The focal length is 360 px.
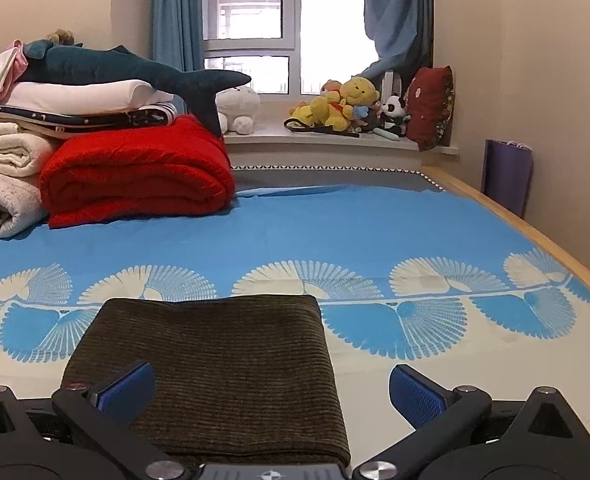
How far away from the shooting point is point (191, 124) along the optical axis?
42.23 inches

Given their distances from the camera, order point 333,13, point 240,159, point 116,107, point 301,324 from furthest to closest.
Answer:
point 333,13, point 240,159, point 116,107, point 301,324

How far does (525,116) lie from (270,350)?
1.461 metres

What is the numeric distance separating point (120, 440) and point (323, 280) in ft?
2.149

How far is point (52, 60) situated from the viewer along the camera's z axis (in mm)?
925

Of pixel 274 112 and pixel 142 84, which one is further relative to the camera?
pixel 274 112

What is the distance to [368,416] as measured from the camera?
403 millimetres

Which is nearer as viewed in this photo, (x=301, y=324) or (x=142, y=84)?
(x=301, y=324)

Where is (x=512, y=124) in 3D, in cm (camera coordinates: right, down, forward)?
(95.6, -53.2, 133.5)

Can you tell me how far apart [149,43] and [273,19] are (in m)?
0.793

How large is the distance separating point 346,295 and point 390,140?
3.551 feet

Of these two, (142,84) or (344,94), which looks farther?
(344,94)

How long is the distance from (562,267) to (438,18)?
136.0cm

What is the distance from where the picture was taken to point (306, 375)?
0.412 metres

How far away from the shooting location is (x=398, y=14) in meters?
1.676

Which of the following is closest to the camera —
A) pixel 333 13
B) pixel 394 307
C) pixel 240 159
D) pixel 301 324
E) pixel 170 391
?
pixel 170 391

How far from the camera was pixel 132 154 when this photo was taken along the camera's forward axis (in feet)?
2.869

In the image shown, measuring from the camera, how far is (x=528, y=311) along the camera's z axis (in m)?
0.600

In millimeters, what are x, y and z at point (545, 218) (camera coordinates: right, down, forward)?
(999, -114, 1199)

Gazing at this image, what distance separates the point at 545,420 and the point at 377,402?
39.3cm

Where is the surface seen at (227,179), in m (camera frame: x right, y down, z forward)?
(-0.190, -0.172, 1.006)

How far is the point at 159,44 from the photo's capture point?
5.650ft

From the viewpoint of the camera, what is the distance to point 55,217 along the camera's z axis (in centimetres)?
91.9
